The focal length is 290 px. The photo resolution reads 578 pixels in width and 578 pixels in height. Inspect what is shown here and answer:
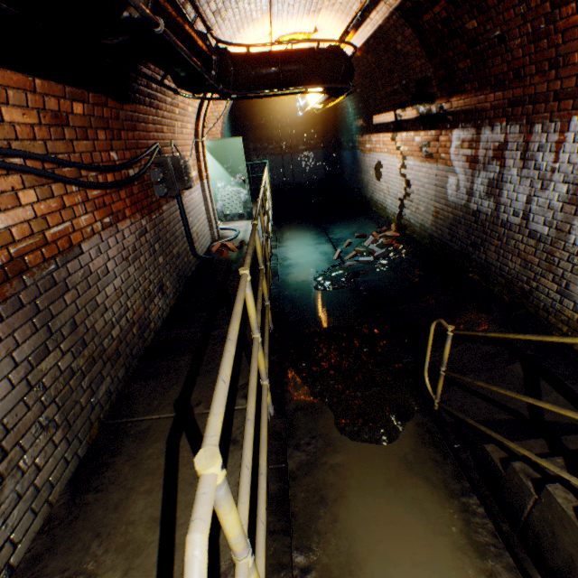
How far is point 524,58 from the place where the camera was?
9.89ft

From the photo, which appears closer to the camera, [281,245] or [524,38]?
[524,38]

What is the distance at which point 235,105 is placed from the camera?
12695mm

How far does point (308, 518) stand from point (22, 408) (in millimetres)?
2337

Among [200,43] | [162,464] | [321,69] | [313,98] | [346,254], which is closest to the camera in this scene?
[162,464]

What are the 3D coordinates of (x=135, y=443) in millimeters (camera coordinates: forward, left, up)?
(2234, 1191, -1197)

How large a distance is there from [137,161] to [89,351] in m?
2.15

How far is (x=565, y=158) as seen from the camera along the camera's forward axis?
9.40 feet

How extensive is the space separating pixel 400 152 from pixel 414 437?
5.87 m

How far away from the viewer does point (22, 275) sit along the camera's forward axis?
1.81m

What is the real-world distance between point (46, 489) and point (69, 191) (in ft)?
6.87

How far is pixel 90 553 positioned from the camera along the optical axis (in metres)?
1.64

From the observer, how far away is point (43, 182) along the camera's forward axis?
201 cm

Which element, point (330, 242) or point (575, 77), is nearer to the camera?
point (575, 77)

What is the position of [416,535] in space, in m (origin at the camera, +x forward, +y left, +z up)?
(2.36, -1.04, -2.01)

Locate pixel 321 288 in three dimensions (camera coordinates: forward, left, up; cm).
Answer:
(623, -69, 1)

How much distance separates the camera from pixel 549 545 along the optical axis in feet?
6.17

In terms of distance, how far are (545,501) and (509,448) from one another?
1.87 ft

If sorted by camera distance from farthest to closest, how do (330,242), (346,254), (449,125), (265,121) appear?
(265,121) → (330,242) → (346,254) → (449,125)

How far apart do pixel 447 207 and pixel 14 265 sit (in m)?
5.65

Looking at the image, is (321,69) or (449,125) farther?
(449,125)

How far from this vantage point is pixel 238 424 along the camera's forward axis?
229 centimetres

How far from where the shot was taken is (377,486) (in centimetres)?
271
